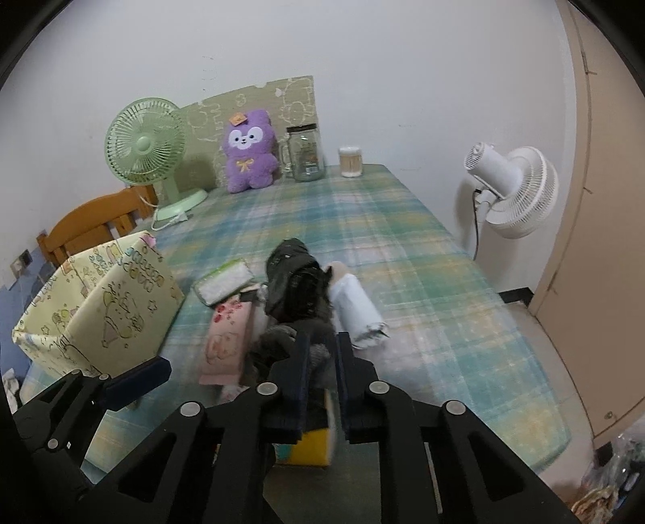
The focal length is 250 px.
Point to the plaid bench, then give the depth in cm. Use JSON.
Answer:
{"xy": [403, 226], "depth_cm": 34.1}

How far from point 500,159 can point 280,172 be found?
601 millimetres

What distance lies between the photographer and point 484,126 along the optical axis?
0.55 meters

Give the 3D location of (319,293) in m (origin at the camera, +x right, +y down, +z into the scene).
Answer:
(0.000, 0.011, 0.170)

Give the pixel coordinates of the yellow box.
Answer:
(101,298)

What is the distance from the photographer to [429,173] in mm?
669

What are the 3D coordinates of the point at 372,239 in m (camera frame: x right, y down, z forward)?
(0.068, -0.050, 0.322)

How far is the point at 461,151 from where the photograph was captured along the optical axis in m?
0.62

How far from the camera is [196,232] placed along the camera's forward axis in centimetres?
43.1

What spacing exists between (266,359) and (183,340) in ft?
0.44

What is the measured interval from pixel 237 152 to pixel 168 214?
24.2 centimetres

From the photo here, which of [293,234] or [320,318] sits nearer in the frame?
[320,318]

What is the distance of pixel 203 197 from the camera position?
608mm

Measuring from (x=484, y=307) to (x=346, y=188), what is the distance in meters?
0.38

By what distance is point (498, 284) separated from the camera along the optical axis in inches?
38.33

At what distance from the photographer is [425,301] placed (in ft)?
0.74

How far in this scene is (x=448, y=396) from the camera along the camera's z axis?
147mm

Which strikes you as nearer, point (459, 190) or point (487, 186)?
point (487, 186)

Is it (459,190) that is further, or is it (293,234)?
(459,190)
